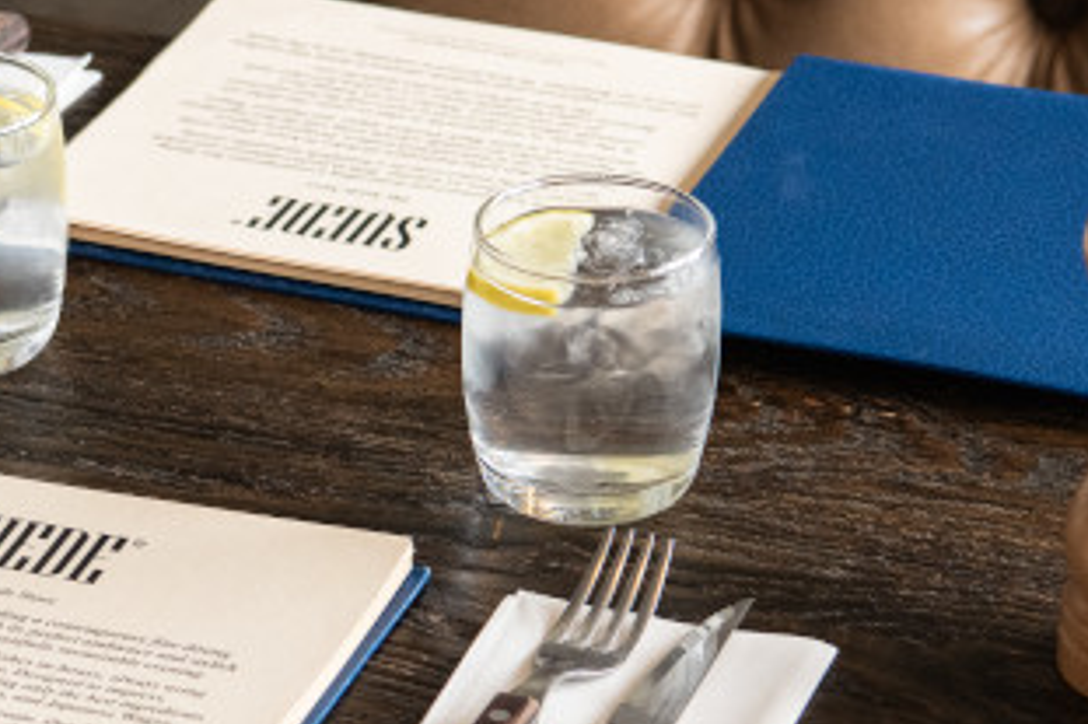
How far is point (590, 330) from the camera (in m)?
0.954
